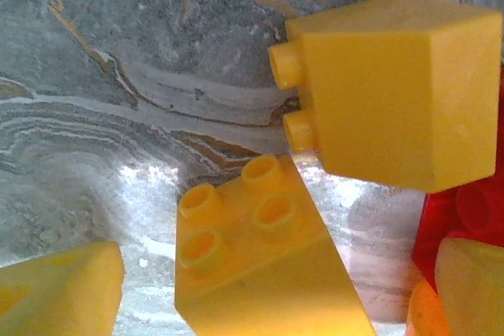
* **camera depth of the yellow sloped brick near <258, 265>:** 7.2 cm.
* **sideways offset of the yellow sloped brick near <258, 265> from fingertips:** 0.4 cm to the left.
